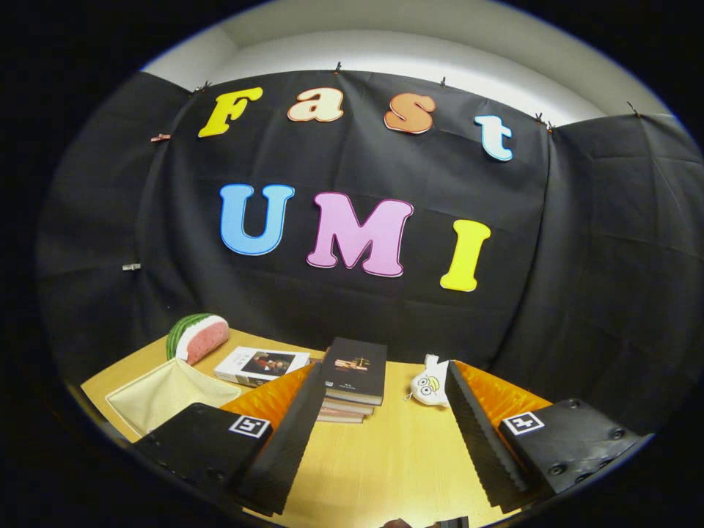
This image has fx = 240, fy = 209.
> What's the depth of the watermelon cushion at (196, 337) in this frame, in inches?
24.2 inches
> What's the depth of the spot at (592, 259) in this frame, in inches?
23.0 inches
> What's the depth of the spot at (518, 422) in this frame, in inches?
2.0 inches
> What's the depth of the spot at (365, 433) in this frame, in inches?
16.9 inches
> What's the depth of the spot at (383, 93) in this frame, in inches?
30.3 inches
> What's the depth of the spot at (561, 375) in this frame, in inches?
23.0 inches
